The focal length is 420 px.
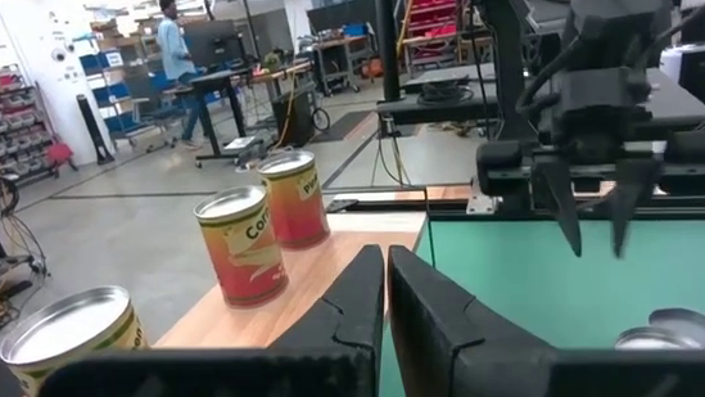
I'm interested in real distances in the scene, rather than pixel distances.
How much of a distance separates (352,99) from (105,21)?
130.84 inches

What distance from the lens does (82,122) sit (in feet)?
16.63

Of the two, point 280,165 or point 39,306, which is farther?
point 39,306

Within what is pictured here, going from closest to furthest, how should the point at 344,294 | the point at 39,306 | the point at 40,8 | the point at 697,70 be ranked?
the point at 344,294 < the point at 697,70 < the point at 39,306 < the point at 40,8

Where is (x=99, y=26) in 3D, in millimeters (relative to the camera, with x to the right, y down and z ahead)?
(-3195, -2171, 5110)

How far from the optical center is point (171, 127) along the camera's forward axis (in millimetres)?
5478

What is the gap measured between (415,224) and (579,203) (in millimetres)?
408

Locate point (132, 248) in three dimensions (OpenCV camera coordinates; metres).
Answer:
(-1.555, 0.354, 2.912)

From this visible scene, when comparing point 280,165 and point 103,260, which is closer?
point 280,165

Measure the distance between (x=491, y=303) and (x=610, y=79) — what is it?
0.34m

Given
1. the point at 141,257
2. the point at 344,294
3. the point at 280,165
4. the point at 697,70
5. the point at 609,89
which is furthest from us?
the point at 141,257

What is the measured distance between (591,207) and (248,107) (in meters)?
5.06

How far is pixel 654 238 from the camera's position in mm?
624

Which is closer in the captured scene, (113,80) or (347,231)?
(347,231)

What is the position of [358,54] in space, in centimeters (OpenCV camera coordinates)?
(8.6, -203.0, 582.6)

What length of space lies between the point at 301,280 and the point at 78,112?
5811 mm

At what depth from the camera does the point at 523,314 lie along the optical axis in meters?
0.53

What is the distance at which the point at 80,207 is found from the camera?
393.3cm

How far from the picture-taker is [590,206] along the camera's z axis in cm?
70.4

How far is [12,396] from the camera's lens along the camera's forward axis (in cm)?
175.3

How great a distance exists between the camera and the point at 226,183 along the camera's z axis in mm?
3875

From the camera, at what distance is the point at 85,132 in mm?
5109

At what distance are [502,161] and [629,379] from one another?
36.0 centimetres
